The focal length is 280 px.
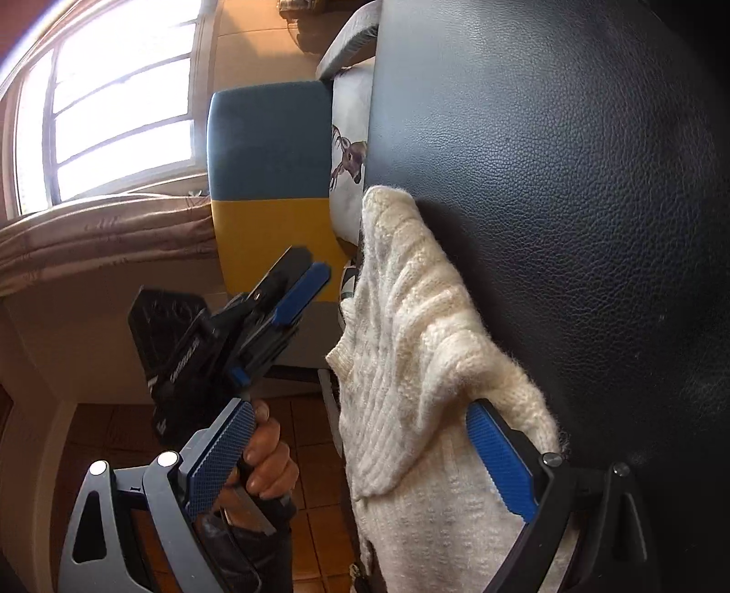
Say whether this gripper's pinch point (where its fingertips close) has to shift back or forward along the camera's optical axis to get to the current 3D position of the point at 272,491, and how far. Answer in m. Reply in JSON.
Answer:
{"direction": "forward", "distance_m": 0.052}

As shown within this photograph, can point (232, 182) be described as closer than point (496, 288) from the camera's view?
No

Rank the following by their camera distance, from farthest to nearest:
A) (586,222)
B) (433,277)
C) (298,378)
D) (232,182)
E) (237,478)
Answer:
(298,378) → (232,182) → (237,478) → (433,277) → (586,222)

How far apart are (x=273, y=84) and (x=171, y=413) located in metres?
0.88

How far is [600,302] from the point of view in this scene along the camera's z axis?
0.06 metres

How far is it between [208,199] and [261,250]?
338 millimetres

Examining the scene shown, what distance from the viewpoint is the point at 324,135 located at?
2.232 feet

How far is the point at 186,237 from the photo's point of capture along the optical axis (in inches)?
36.42

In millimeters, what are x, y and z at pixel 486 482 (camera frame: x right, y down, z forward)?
(63, 82, 112)

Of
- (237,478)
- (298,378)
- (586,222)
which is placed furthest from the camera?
(298,378)

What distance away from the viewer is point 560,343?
0.268ft

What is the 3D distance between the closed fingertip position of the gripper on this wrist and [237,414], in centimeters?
5.7

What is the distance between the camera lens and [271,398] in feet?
5.72

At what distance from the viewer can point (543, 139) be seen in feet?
0.23

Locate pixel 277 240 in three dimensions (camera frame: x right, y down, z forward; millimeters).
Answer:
(-271, -262, 885)

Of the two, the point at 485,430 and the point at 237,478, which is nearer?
the point at 485,430

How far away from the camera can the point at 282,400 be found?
68.67 inches

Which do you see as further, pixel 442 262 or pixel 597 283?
pixel 442 262

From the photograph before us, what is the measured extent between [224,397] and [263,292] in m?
0.10

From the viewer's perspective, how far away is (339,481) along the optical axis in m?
1.33

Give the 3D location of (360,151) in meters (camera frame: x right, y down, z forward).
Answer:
(0.004, -0.369, 0.538)

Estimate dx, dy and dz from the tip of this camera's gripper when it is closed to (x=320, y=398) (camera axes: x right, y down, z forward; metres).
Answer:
(-0.254, 0.482, 1.634)

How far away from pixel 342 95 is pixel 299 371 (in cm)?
113.8

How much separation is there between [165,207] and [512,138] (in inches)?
45.35

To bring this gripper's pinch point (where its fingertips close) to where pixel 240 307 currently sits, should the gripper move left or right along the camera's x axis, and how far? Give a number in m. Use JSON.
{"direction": "left", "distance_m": 0.073}

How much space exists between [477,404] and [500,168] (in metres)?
0.10

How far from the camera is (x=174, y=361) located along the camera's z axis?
0.14 metres
